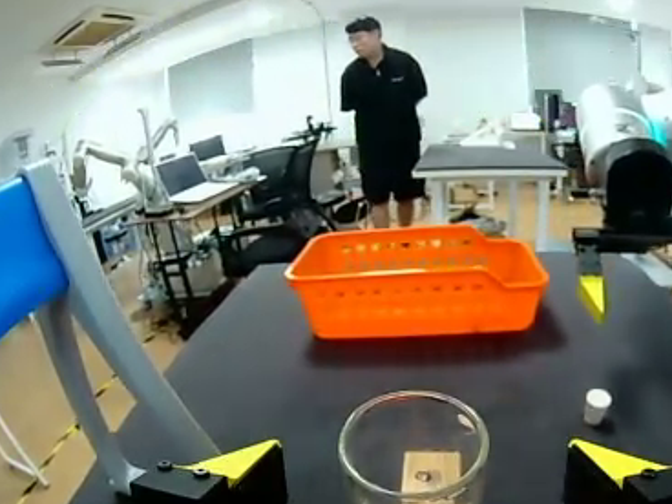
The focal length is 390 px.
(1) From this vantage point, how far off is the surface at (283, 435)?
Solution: 0.32 m.
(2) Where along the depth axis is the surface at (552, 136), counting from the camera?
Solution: 4.07 m.
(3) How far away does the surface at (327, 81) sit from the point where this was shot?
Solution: 5.00 m.
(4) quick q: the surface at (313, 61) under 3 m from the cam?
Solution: No.
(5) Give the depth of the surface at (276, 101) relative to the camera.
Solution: 5.26 m.
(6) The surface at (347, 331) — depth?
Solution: 0.45 m.
